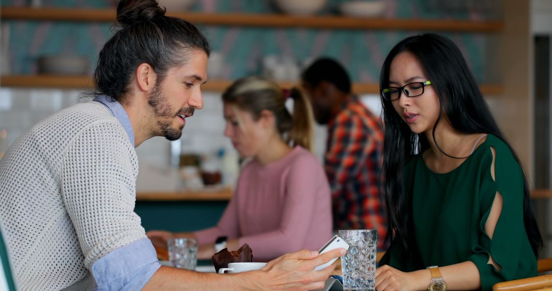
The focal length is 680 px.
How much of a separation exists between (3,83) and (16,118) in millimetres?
372

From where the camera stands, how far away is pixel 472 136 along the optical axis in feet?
6.45

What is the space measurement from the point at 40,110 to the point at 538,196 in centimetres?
386

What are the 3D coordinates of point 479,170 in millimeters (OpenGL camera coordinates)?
(557, -68, -1854)

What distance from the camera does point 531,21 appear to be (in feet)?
16.7

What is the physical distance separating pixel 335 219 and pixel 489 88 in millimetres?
2274

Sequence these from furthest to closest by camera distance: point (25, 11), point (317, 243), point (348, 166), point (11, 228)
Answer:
point (25, 11)
point (348, 166)
point (317, 243)
point (11, 228)

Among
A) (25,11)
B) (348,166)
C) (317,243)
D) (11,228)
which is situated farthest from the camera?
(25,11)

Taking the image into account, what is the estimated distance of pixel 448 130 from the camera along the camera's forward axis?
200 cm

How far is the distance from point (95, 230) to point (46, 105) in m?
4.23

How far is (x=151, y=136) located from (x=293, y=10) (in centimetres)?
365

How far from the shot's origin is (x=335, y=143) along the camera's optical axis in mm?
3752

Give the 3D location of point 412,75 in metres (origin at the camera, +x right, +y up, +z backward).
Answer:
(0.39, 0.20, -1.94)

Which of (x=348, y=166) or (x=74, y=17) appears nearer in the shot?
(x=348, y=166)

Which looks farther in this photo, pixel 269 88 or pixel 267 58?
pixel 267 58

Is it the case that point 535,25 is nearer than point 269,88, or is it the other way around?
point 269,88

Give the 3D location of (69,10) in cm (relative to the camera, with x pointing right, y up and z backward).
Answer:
(-155, 101, -507)

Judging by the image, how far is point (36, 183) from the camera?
1468mm

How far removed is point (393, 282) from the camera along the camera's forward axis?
166cm

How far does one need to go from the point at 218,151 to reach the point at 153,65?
373 centimetres

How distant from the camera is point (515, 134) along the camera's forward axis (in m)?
5.32

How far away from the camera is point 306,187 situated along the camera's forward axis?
261 cm

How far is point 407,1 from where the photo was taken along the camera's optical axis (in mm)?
5727
